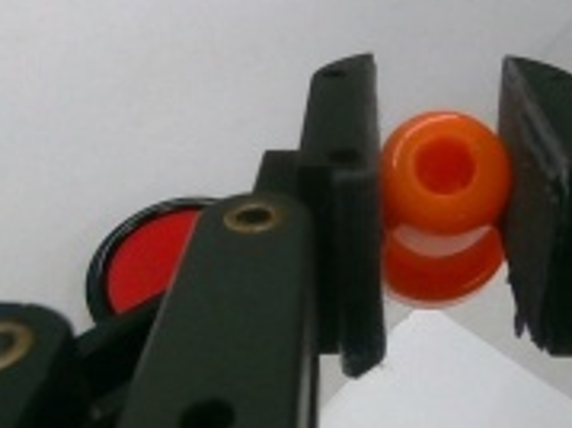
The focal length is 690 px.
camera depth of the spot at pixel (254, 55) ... 35 cm
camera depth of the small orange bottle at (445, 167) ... 10 cm
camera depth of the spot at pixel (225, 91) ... 33 cm
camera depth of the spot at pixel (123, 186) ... 29 cm
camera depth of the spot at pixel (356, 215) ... 8 cm
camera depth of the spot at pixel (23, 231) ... 27 cm
